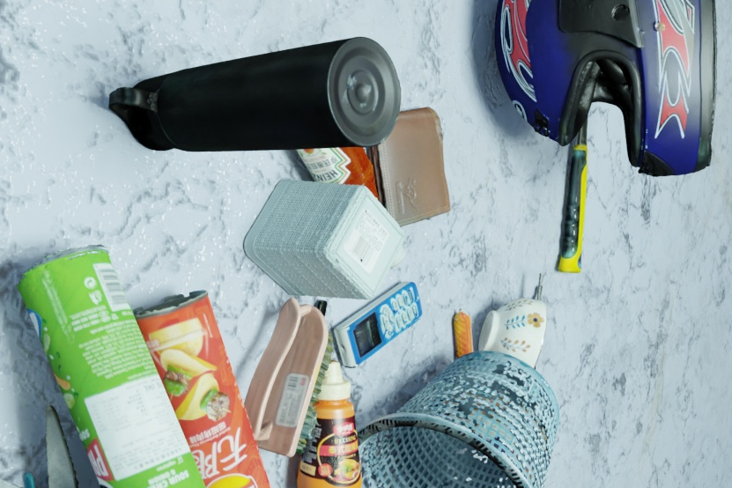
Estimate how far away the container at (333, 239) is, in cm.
75.7
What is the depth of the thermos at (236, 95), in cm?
58.2
